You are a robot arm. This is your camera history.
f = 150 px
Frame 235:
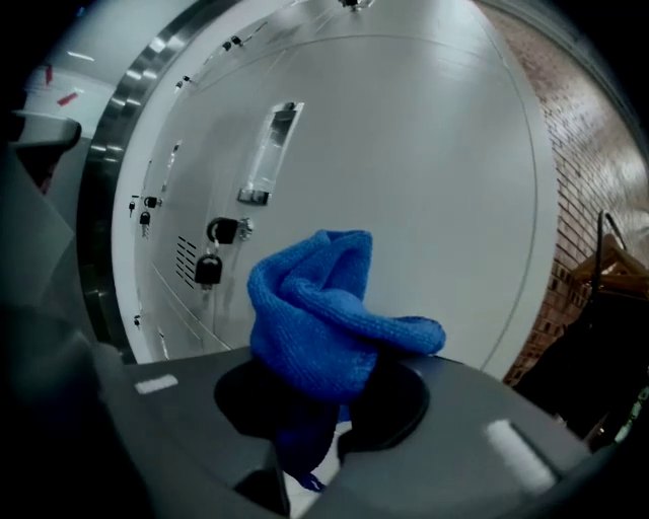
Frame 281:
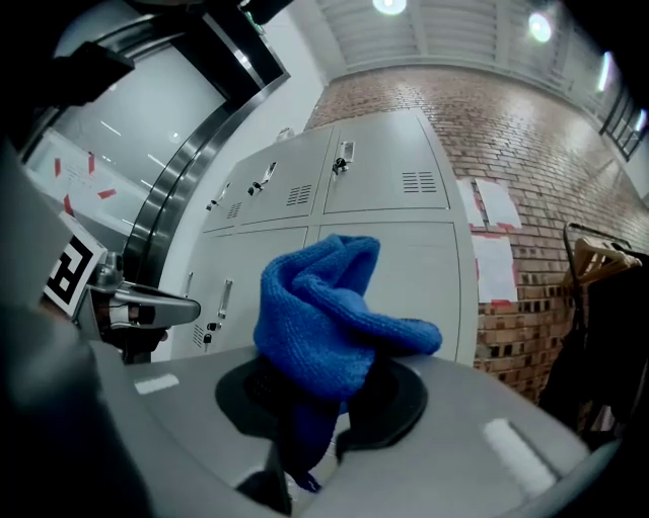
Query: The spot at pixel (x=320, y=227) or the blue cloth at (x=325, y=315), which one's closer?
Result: The blue cloth at (x=325, y=315)
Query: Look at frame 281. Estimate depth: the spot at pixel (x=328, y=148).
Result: 43.0 cm
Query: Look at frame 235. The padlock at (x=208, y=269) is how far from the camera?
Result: 10.5 cm
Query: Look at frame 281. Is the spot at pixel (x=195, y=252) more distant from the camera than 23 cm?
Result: Yes
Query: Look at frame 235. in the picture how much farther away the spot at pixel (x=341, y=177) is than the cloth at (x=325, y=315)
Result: 3.7 cm
